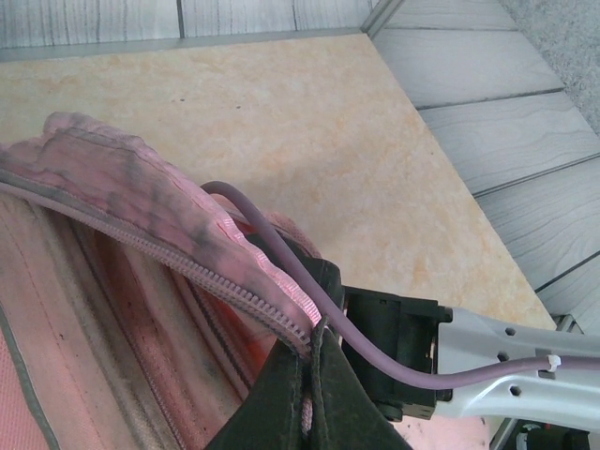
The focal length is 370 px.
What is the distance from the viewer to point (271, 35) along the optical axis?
2.019 feet

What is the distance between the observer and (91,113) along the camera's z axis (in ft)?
1.35

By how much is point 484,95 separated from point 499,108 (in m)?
0.04

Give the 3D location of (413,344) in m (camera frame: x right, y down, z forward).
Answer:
(0.071, 0.073, 0.224)

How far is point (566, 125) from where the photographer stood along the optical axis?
25.60 inches

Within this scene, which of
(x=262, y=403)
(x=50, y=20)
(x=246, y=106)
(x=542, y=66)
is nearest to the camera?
(x=262, y=403)

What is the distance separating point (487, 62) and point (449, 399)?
0.70 metres

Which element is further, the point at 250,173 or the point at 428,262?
the point at 428,262

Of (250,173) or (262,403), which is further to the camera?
(250,173)

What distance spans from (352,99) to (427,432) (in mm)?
524

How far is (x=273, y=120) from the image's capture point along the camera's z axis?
1.794 feet

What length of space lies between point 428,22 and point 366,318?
0.72 m

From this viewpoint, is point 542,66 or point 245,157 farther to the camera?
point 542,66

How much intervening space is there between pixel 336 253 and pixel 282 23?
1.354 feet

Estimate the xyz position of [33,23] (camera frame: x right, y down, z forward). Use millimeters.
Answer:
(-295, -224, 407)

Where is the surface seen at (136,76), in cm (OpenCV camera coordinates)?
(-20.3, -18.7, 45.9)

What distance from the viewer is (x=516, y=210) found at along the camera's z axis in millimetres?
723

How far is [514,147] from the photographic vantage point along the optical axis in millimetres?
700

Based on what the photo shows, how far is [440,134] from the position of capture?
75.1 centimetres

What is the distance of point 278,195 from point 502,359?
34.6 cm

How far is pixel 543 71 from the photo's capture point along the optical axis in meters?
0.66

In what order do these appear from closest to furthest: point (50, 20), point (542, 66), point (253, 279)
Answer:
1. point (253, 279)
2. point (50, 20)
3. point (542, 66)

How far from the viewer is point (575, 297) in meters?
0.71
